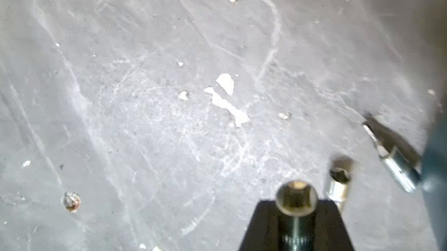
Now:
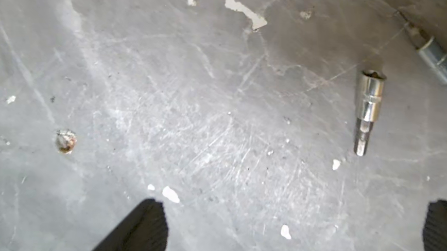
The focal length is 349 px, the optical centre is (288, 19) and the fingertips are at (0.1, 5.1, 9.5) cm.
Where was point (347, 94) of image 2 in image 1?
[317, 185]
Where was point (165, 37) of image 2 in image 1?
[158, 124]
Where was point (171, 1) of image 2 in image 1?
[165, 94]
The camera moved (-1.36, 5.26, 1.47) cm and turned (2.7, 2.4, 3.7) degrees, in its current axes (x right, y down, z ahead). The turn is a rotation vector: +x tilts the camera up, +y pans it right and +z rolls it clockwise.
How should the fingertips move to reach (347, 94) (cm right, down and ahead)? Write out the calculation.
Match in image 1: (317, 185)
Lens distortion: small
Corrected for the turn = (317, 185) rotated by (-2.7, -2.4, -3.7) degrees = (314, 203)
Disparity in y = 203 - 94 = 109 px
Pixels from centre = 203 - 19 = 184 px
Depth = (focal length * move down - pixels from centre * move ahead) / disparity = (349 * 5.26 - 184 * 1.47) / 109 = (1835.74 - 270.48) / 109 = 1565.26 / 109 = 14.4 cm
Right of the camera: about 2.4 cm
Down from the camera: about 2.9 cm
From the fingertips = (right, down, depth) - fingertips = (2.4, 2.9, 14.4) - (0.1, 5.1, 9.5) = (2.3, -2.2, 4.9) cm
Between the fingers? no
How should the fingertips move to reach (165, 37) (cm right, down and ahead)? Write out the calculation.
Match in image 1: (158, 124)
Lens distortion: small
Corrected for the turn = (158, 124) rotated by (-2.7, -2.4, -3.7) degrees = (147, 153)
Disparity in y = 153 - 37 = 116 px
Pixels from centre = 153 - 19 = 134 px
Depth = (focal length * move down - pixels from centre * move ahead) / disparity = (349 * 5.26 - 134 * 1.47) / 116 = (1835.74 - 196.98) / 116 = 1638.76 / 116 = 14.1 cm
Right of the camera = (x - centre x) * depth / focal length = (165 - 288) * 14.1 / 349 = -5.0 cm
Down from the camera = (y - centre y) * depth / focal length = (37 - 19) * 14.1 / 349 = 0.7 cm
From the fingertips = (right, down, depth) - fingertips = (-5.0, 0.7, 14.1) - (0.1, 5.1, 9.5) = (-5.1, -4.4, 4.6) cm
Between the fingers? no
